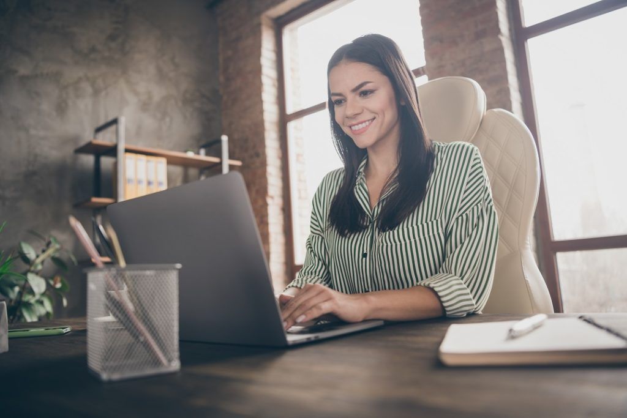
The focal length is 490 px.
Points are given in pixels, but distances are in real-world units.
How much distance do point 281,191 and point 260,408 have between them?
12.8 ft

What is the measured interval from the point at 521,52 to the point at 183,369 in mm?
3016

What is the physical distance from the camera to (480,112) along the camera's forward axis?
57.4 inches

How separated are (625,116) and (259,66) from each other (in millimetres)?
2864

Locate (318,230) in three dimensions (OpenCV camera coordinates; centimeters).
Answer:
(1, 7, 154)

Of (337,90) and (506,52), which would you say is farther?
(506,52)

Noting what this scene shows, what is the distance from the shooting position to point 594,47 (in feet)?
9.08

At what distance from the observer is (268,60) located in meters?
4.39

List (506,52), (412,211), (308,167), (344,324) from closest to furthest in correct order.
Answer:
(344,324), (412,211), (506,52), (308,167)

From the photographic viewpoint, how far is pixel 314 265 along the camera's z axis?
1488 millimetres

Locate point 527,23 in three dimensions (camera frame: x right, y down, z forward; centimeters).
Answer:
(132, -114, 301)

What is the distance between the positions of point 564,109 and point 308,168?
206 centimetres

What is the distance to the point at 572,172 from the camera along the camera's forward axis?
9.14ft

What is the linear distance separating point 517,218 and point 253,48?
3607 millimetres

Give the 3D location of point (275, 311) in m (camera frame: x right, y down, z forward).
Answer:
(-0.05, 0.13, 0.63)

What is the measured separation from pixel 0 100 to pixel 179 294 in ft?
11.2

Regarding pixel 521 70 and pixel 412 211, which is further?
pixel 521 70

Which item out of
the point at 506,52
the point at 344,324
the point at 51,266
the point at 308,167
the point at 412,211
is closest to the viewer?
the point at 344,324

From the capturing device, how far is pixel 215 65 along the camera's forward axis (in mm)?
4715

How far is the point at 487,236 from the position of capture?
1145 mm

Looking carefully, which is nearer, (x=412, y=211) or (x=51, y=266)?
(x=412, y=211)

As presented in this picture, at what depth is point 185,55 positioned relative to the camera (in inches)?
176

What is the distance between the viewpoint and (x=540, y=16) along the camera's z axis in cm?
297
